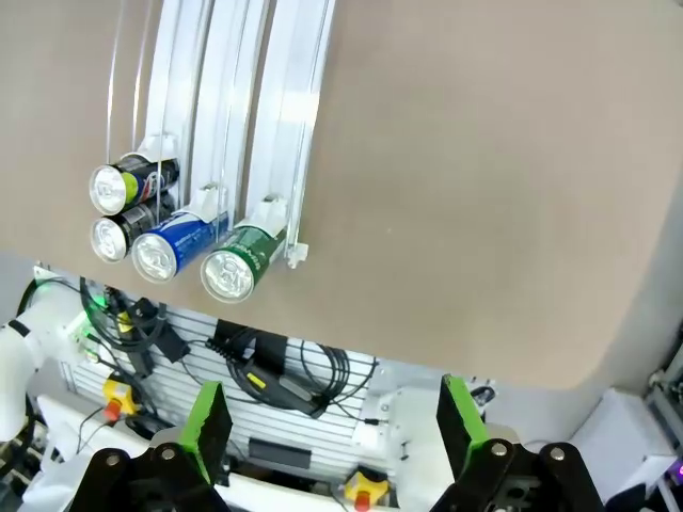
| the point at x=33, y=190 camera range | 49.1 cm. |
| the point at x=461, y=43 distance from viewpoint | 35.4 cm. |
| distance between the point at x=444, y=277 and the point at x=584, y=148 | 23.5 cm. |
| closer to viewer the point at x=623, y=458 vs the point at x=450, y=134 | The point at x=450, y=134. |
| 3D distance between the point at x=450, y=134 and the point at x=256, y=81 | 22.3 cm. |
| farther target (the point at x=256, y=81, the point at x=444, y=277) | The point at x=444, y=277. |
